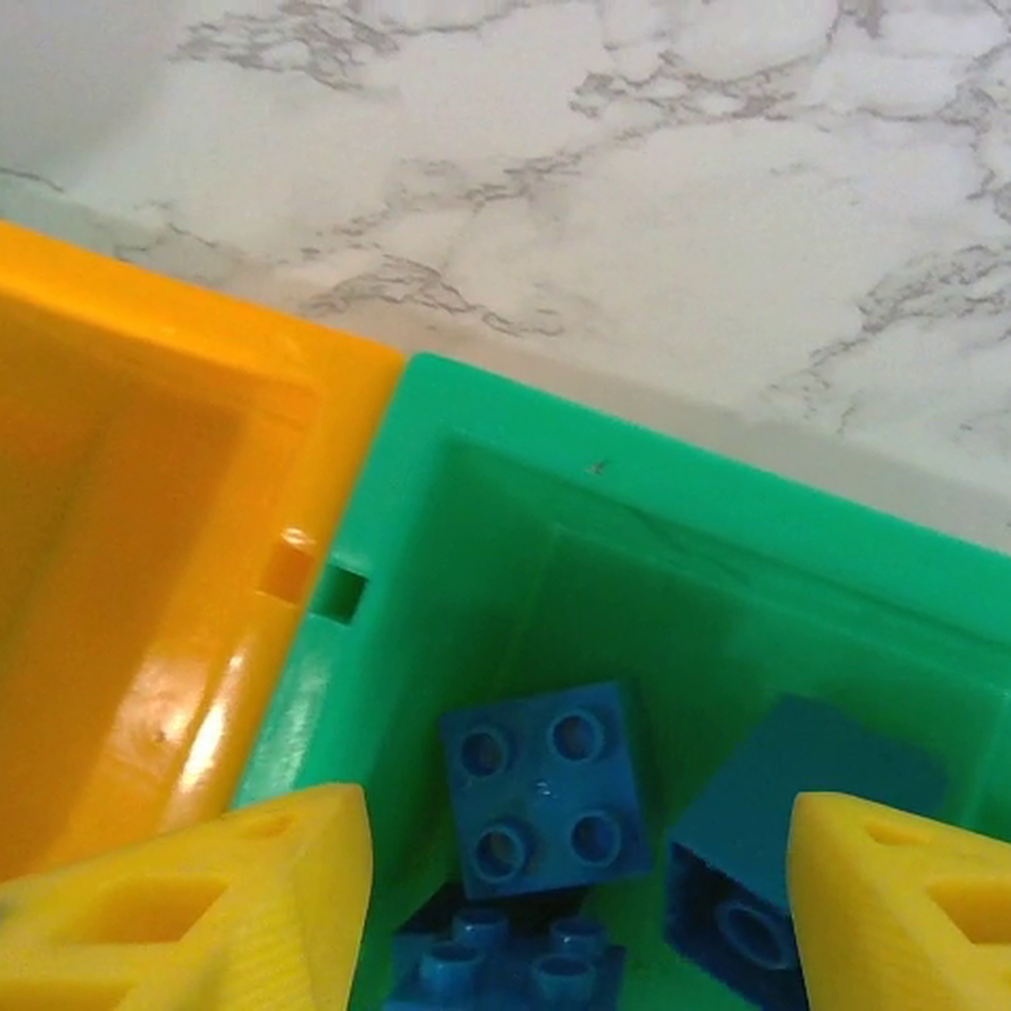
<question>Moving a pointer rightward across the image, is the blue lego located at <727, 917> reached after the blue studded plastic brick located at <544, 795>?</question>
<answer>yes</answer>
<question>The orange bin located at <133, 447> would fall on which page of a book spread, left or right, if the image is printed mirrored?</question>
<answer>right</answer>
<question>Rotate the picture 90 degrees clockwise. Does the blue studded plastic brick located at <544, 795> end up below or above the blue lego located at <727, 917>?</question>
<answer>above</answer>
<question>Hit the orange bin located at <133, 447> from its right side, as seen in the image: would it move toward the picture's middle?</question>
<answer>no</answer>
